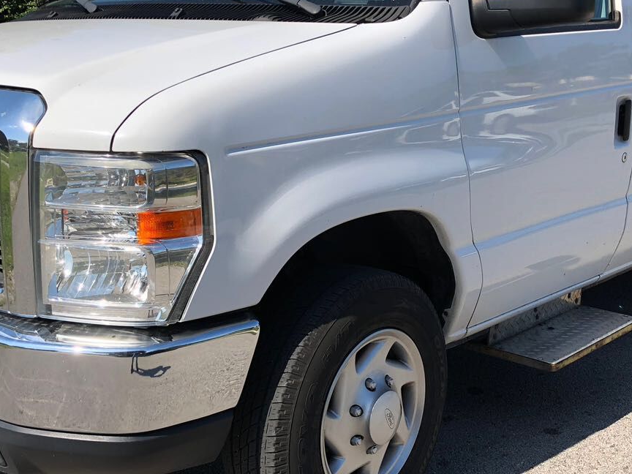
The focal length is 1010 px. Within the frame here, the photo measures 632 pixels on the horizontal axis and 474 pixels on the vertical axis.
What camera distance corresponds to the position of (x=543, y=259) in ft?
11.9

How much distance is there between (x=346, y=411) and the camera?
117 inches

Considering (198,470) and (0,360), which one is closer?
(0,360)

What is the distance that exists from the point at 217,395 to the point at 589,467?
1.68m

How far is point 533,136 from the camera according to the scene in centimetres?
344

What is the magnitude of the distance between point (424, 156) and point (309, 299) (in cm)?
59

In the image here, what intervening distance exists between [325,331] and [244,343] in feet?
0.92

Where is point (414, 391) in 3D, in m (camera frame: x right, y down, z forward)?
(0.31, 0.49, 3.21)

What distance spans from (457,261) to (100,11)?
5.03 ft

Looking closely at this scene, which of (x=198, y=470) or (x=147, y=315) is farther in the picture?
(x=198, y=470)

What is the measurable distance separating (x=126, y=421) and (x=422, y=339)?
1.06m

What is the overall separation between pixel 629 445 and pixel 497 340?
66cm

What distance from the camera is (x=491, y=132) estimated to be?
328 centimetres

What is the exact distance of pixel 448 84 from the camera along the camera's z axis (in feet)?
10.2

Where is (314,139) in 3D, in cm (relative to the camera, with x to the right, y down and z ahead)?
(0, -27, 273)

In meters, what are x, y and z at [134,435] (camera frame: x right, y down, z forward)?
(-0.45, 0.49, 2.52)

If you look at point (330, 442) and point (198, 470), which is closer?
point (330, 442)

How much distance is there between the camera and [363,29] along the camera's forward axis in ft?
9.61

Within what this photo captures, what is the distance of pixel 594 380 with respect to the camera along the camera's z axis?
14.8ft

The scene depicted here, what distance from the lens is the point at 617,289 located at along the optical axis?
5.96 metres

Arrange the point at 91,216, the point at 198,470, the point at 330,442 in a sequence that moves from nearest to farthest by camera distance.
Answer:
the point at 91,216 < the point at 330,442 < the point at 198,470

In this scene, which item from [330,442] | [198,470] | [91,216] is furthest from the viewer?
[198,470]

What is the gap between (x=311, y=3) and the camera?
311 cm
